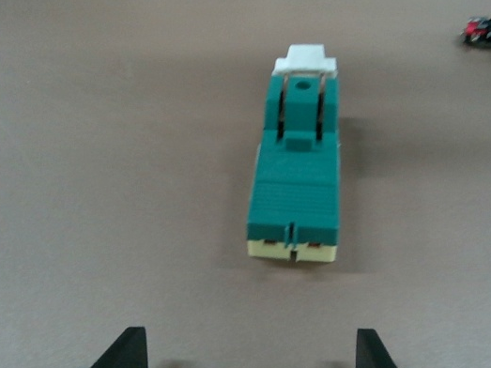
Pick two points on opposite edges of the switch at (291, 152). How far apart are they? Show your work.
Actual size ≈ 4.4 cm
Edges: (257, 152), (339, 153)
Apparent size = √((339 − 257)² + (153 − 152)²) = 82 px
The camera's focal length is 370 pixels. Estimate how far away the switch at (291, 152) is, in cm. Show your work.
Depth = focal length × actual size ÷ apparent size = 370 × 4.4 ÷ 82 = 19.9 cm
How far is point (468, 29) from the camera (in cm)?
33.2
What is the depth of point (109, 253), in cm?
19.3
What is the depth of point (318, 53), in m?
0.23
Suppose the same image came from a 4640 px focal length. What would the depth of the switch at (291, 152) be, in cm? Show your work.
Depth = focal length × actual size ÷ apparent size = 4640 × 4.4 ÷ 82 = 249.0 cm
